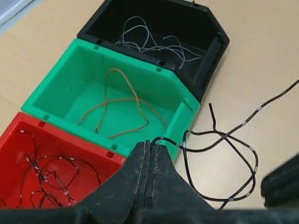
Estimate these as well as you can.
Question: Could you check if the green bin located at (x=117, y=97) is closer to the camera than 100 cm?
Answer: yep

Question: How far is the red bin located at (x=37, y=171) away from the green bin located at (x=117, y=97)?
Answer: About 0.144 m.

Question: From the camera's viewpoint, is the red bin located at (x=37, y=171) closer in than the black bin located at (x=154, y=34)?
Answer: yep

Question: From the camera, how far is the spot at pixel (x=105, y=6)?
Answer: Its depth is about 0.457 m.

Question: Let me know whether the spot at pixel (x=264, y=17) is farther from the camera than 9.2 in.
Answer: yep

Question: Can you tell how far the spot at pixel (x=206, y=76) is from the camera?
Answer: That's 0.439 m.

